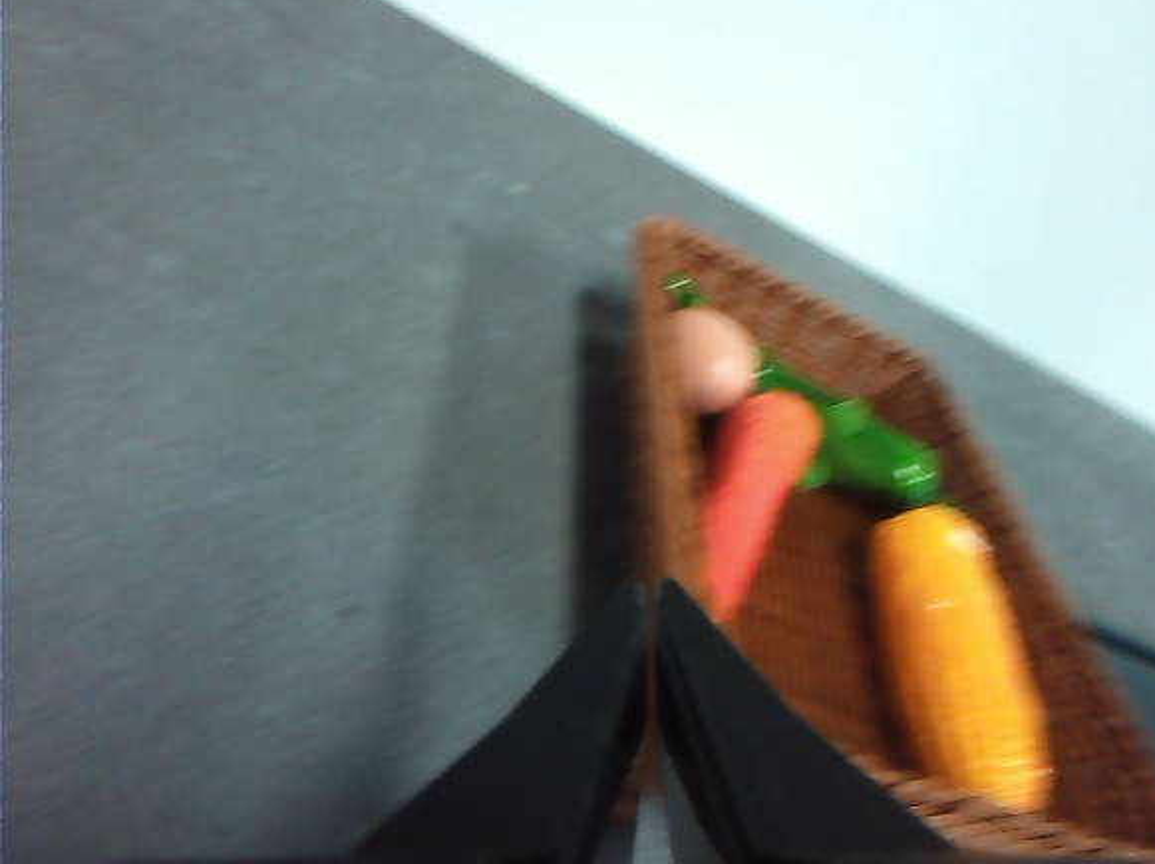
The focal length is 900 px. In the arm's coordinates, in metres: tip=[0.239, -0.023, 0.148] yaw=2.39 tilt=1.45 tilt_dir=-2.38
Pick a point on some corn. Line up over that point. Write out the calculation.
Corn: pixel (959, 652)
Where the gripper would land: below the image
Offset right in the image ≈ 0.162 m
Offset up in the image ≈ 0.140 m
Image right, in the arm's axes = (cos(yaw), sin(yaw)) = (cos(2.39), sin(2.39)) = (-0.731, 0.683)
Image up, in the arm's axes = (-sin(yaw), cos(yaw)) = (-0.683, -0.731)
Move = offset right × image right + offset up × image up = 0.162 × (-0.731, 0.683) + 0.140 × (-0.683, -0.731) = (-0.214, 0.008) m
Target = tip + move = (0.239, -0.023) + (-0.214, 0.008) = (0.025, -0.015) m
Length of the move = √((-0.214)² + 0.008²) = 0.214 m
Lined up already (within 0.02 m)? 0.214 ≥ 0.02, so no
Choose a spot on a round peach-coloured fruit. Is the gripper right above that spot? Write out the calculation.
Round peach-coloured fruit: pixel (708, 360)
Where the gripper would land: below the image
Offset right in the image ≈ 0.065 m
Offset up in the image ≈ 0.262 m
Image right, in the arm's axes = (cos(yaw), sin(yaw)) = (cos(2.39), sin(2.39)) = (-0.731, 0.683)
Image up, in the arm's axes = (-sin(yaw), cos(yaw)) = (-0.683, -0.731)
Move = offset right × image right + offset up × image up = 0.065 × (-0.731, 0.683) + 0.262 × (-0.683, -0.731) = (-0.226, -0.147) m
Target = tip + move = (0.239, -0.023) + (-0.226, -0.147) = (0.013, -0.170) m
Length of the move = √((-0.226)² + (-0.147)²) = 0.270 m
Lined up (within 0.02 m)? 0.270 ≥ 0.02, so no
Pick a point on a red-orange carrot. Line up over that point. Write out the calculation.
Red-orange carrot: pixel (752, 497)
Where the gripper would land: below the image
Offset right in the image ≈ 0.083 m
Offset up in the image ≈ 0.179 m
Image right, in the arm's axes = (cos(yaw), sin(yaw)) = (cos(2.39), sin(2.39)) = (-0.731, 0.683)
Image up, in the arm's axes = (-sin(yaw), cos(yaw)) = (-0.683, -0.731)
Move = offset right × image right + offset up × image up = 0.083 × (-0.731, 0.683) + 0.179 × (-0.683, -0.731) = (-0.183, -0.074) m
Target = tip + move = (0.239, -0.023) + (-0.183, -0.074) = (0.056, -0.097) m
Length of the move = √((-0.183)² + (-0.074)²) = 0.197 m
Lined up already (within 0.02 m)? 0.197 ≥ 0.02, so no
